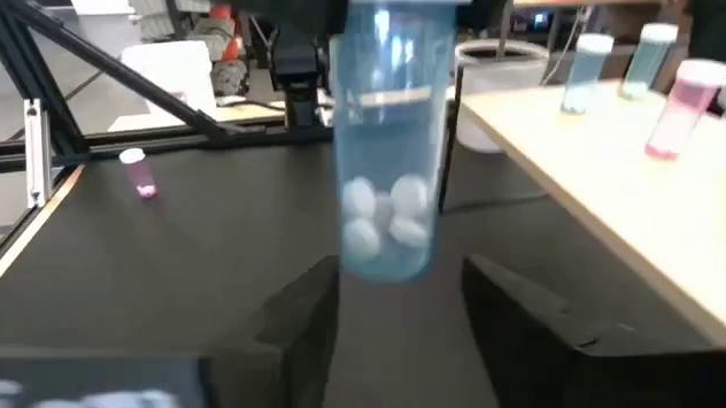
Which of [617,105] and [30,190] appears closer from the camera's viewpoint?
[617,105]

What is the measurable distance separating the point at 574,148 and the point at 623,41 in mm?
3530

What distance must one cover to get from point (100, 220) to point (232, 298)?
0.781ft

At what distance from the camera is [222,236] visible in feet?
1.422

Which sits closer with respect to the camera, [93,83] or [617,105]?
[617,105]

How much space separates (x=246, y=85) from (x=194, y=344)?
116.59 inches

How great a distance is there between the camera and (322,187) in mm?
512

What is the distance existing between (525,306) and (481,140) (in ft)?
1.761

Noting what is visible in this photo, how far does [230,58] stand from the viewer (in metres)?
2.826

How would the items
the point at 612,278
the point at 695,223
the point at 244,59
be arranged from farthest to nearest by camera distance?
the point at 244,59 > the point at 612,278 > the point at 695,223

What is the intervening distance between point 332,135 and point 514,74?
29.1 centimetres

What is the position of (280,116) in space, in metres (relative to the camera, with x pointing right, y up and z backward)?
(-0.145, 0.154, -0.655)

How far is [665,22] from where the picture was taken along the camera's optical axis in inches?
106.03

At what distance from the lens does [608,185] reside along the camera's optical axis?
0.810 feet

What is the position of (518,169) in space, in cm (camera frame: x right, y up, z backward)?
(22.9, 5.1, -54.4)

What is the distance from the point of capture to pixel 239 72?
2.830 meters

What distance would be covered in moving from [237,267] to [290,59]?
320 mm

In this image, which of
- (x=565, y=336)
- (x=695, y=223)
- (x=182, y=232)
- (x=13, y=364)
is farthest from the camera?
(x=182, y=232)

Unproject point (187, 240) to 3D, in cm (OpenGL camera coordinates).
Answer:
(-20.3, -4.3, -42.9)

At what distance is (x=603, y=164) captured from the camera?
268mm

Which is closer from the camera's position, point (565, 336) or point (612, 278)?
point (565, 336)

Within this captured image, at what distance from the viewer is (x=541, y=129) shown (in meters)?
0.316

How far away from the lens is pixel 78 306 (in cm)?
35.5
